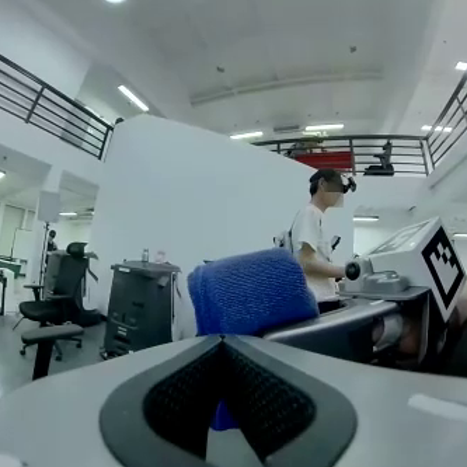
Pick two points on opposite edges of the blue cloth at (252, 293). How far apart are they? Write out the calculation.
Actual span: about 8.3 cm
Edge pixels: (194, 306), (306, 282)
Span in the image = sqrt((306 - 194)^2 + (306 - 282)^2) = 115 px
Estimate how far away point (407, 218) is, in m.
3.615
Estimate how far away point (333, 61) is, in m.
3.730
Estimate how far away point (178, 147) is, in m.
2.909
